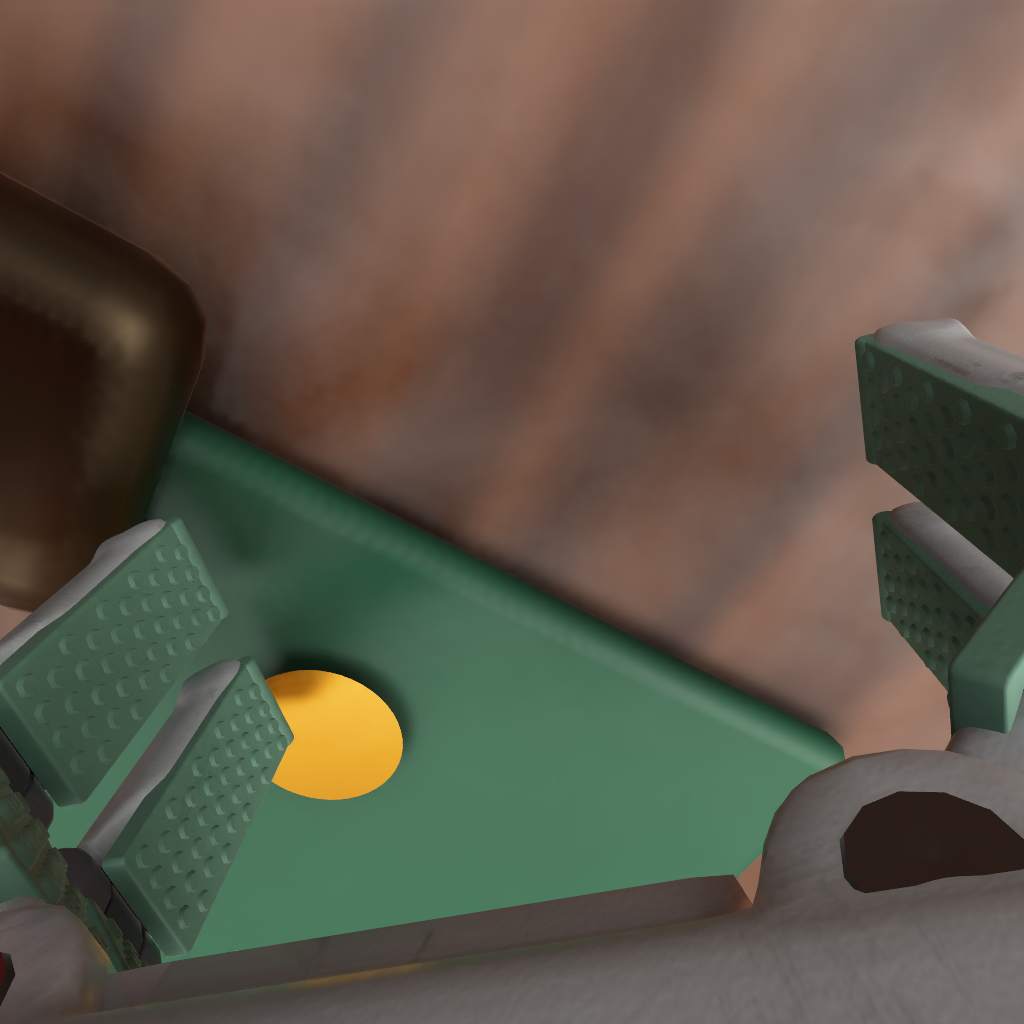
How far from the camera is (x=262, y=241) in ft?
0.438

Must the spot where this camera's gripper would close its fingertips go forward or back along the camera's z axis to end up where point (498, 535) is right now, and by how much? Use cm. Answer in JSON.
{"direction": "forward", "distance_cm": 2.8}

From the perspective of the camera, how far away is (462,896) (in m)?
0.187

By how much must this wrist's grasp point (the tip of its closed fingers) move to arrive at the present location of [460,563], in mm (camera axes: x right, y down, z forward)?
(-14, 1, 21)

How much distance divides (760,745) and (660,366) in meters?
0.086

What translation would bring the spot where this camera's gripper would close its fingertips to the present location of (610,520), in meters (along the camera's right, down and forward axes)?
(0.017, -0.007, 0.025)

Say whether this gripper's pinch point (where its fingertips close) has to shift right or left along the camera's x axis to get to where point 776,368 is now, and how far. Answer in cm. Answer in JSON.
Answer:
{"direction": "right", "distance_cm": 4.6}

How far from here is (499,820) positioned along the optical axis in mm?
175

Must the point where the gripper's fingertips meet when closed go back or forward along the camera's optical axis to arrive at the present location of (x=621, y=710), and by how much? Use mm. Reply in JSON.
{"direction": "forward", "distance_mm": 31}

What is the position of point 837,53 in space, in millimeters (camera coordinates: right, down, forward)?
(52, -73, 118)

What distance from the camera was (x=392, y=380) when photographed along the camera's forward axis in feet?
0.470

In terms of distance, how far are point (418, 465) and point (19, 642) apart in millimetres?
75

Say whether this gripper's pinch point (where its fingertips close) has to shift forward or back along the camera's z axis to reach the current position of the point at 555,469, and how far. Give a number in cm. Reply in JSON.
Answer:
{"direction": "forward", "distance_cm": 2.1}

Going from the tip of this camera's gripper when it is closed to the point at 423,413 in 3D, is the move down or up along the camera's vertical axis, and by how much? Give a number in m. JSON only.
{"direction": "up", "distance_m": 0.029}

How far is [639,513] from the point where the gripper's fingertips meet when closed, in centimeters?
3.4

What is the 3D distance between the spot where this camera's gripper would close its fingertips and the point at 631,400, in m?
0.039

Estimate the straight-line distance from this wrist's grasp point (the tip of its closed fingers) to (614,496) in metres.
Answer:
0.031

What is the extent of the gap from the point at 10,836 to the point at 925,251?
0.152 meters

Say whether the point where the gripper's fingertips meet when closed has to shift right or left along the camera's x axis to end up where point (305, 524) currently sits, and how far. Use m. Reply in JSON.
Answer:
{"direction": "left", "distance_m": 0.044}

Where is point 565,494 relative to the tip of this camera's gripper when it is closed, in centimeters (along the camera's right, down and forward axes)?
(0.7, -1.3, 2.3)
